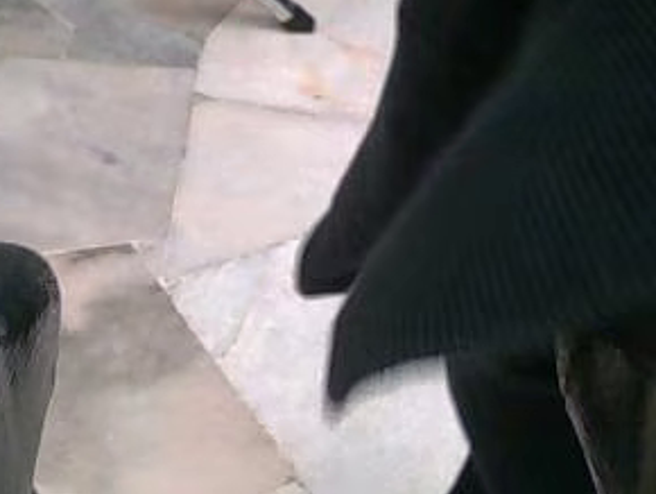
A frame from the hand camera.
Can you tell me which is farther away, point x=254, y=409 or point x=118, y=87?
Answer:
point x=118, y=87
Work out how far point x=290, y=486 is from point x=35, y=118. Measure in millimeters.
Answer:
about 495 millimetres
Do you think point x=35, y=118 or point x=157, y=307 is closer to the camera?
Answer:
point x=157, y=307
Measure point x=105, y=252 to point x=118, y=87, straight line. Measure in millimeters.
Answer:
about 215 millimetres
Please tell me the depth of point x=290, y=486 as seen from the camera. Measure in millimeters.
Answer:
about 750 millimetres
Is it the case that point x=105, y=252 lies farther from the camera than point x=501, y=268? Return a boolean.
Answer:
true
